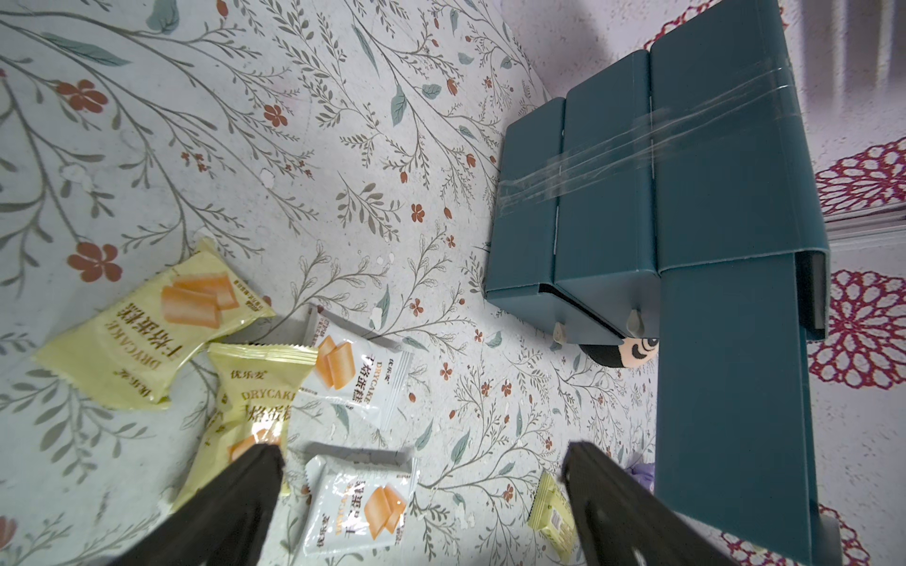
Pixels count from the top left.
How far must the end effector travel sideways and vertically to aim directly at the white packet at <363, 494>, in m?

0.043 to the left, 0.118 down

Estimate the straight-line distance from the gripper tips to the yellow packet at <121, 356>. Report lengths in m. Number only.

0.140

What is the depth value of the white packet at <363, 494>, in m? Number only.

0.203

